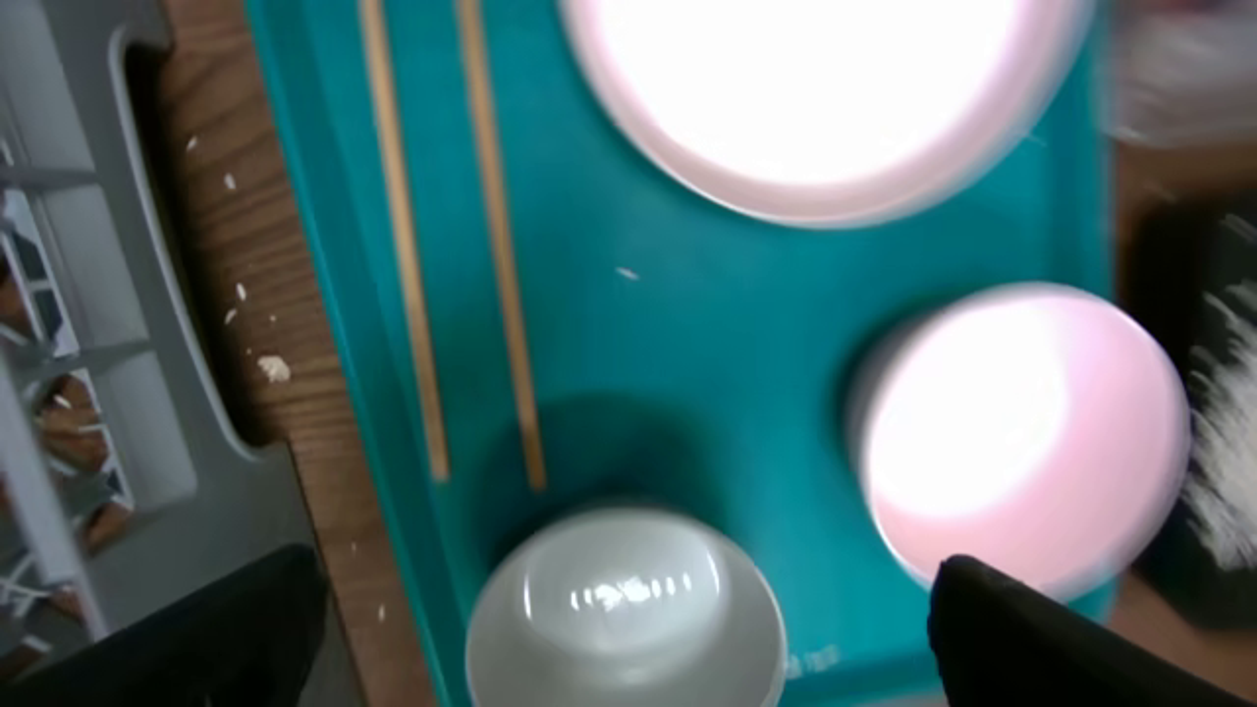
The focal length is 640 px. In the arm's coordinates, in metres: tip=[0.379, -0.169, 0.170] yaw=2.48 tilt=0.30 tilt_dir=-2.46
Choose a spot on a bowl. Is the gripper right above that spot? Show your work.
Bowl: at (627, 619)
Spot straight below the gripper: (600, 368)
Offset right in the picture ≈ 0.011 m
Offset up in the picture ≈ -0.114 m
Picture right, in the arm's axes = (cos(yaw), sin(yaw)) = (cos(2.48), sin(2.48)) = (-0.789, 0.614)
Picture up, in the arm's axes = (-sin(yaw), cos(yaw)) = (-0.614, -0.789)
Move = offset right × picture right + offset up × picture up = 0.011 × (-0.789, 0.614) + (-0.114) × (-0.614, -0.789) = (0.061, 0.097) m
Target = tip + move = (0.379, -0.169) + (0.061, 0.097) = (0.440, -0.072) m
Distance to move = √(0.061² + 0.097²) = 0.115 m
Lined up (within 0.02 m)? 0.115 ≥ 0.02, so no
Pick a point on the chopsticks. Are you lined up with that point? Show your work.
Chopsticks: at (495, 234)
Spot straight below the gripper: (600, 368)
Offset right in the picture ≈ -0.041 m
Offset up in the picture ≈ 0.054 m
Picture right, in the arm's axes = (cos(yaw), sin(yaw)) = (cos(2.48), sin(2.48)) = (-0.789, 0.614)
Picture up, in the arm's axes = (-sin(yaw), cos(yaw)) = (-0.614, -0.789)
Move = offset right × picture right + offset up × picture up = -0.041 × (-0.789, 0.614) + 0.054 × (-0.614, -0.789) = (-0.001, -0.068) m
Target = tip + move = (0.379, -0.169) + (-0.001, -0.068) = (0.378, -0.237) m
Distance to move = √((-0.001)² + (-0.068)²) = 0.068 m
Lined up (within 0.02 m)? 0.068 ≥ 0.02, so no
